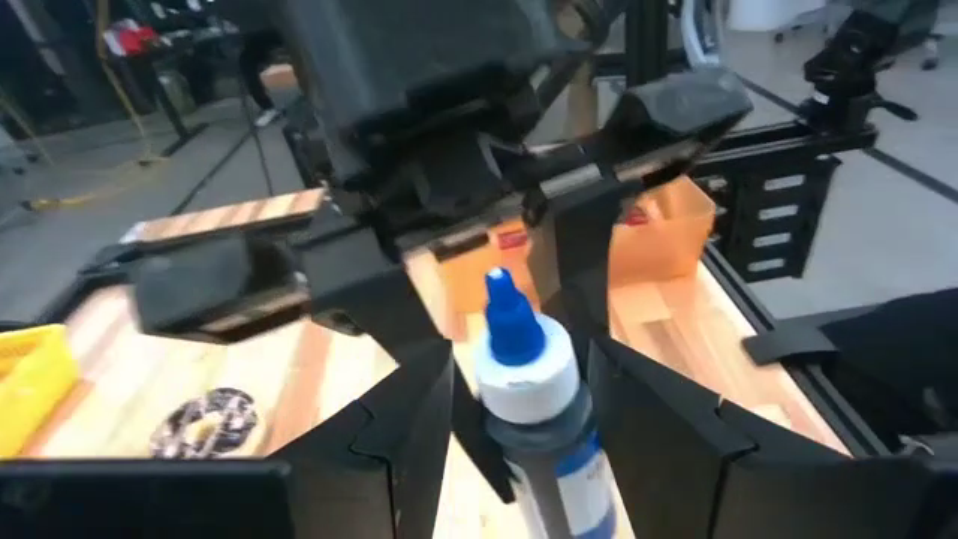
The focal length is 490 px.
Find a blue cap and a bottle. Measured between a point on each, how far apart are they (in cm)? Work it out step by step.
Blue cap: at (517, 337), depth ≈ 11.5 cm
Bottle: at (533, 391), depth ≈ 11.6 cm
Offset in the image plane ≈ 1.4 cm
Depth offset = 11.6 - 11.5 = 0.1 cm
Distance = √(offset in the image plane² + depth offset²) = √(1.4² + 0.1²) = 1.4 cm
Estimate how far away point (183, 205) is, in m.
3.136
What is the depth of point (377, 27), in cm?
8.5
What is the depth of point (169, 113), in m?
4.526
